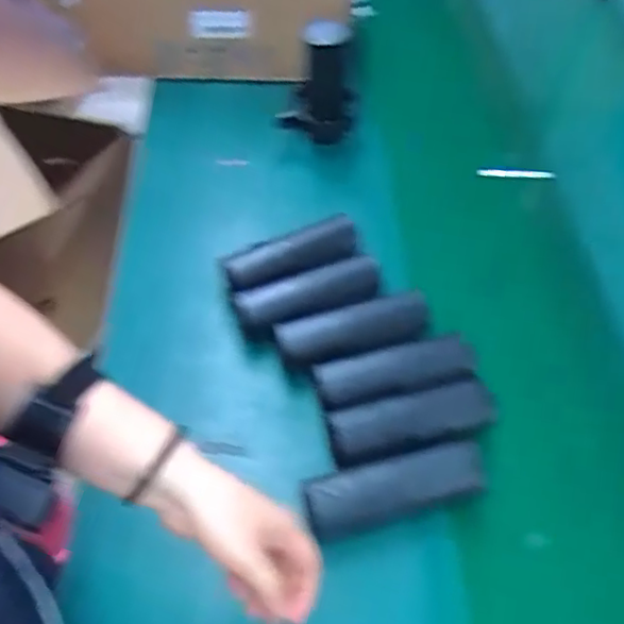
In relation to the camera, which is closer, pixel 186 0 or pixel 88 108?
pixel 186 0

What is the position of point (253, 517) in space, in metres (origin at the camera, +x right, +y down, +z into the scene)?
(-0.039, 0.136, 0.455)

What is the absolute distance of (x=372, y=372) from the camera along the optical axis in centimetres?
68.1

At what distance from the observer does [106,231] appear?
65.81 inches

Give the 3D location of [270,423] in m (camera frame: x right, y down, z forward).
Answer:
(-0.042, 0.112, 0.687)

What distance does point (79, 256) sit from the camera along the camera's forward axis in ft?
5.55

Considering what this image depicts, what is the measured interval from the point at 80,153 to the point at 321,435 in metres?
1.22

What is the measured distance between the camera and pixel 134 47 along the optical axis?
1.06 m

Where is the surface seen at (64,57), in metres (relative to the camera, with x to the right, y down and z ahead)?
(-0.419, -0.429, 1.133)

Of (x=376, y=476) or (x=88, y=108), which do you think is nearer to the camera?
(x=376, y=476)

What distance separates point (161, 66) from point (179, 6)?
0.373 ft

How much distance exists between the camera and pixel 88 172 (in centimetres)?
164.1

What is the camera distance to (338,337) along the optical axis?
71.2 cm

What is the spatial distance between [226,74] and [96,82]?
222 mm

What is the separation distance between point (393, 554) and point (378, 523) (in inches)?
2.41

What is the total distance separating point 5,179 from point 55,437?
1.819 ft

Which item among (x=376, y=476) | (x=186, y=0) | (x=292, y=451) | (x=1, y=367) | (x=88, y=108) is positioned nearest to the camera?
(x=1, y=367)

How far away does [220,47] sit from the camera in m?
1.00

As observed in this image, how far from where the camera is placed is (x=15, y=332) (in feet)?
1.41

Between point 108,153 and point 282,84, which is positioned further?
point 108,153

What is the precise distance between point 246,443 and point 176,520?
0.768 ft

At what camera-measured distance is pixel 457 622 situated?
2.163ft

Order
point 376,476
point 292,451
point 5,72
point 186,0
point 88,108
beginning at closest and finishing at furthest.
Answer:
point 376,476 < point 292,451 < point 186,0 < point 5,72 < point 88,108
